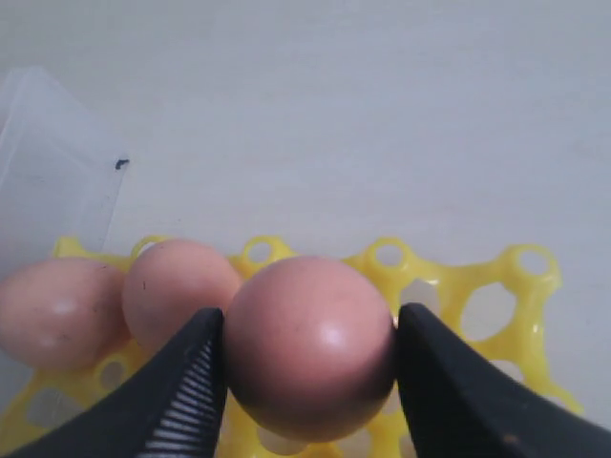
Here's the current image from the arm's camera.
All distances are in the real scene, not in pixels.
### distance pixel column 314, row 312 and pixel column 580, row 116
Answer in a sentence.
The estimated distance from pixel column 580, row 116 to pixel column 314, row 312 is 19.9 cm.

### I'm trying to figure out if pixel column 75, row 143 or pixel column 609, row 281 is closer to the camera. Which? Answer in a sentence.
Out of pixel column 75, row 143 and pixel column 609, row 281, closest to the camera is pixel column 609, row 281.

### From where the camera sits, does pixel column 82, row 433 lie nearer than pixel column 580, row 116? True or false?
true

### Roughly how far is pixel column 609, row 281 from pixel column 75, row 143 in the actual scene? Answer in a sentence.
The 3D distance between pixel column 609, row 281 and pixel column 75, row 143 comes to 25.8 cm.

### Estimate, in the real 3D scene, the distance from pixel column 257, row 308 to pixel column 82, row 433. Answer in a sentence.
The straight-line distance between pixel column 257, row 308 and pixel column 82, row 433 is 4.2 cm.

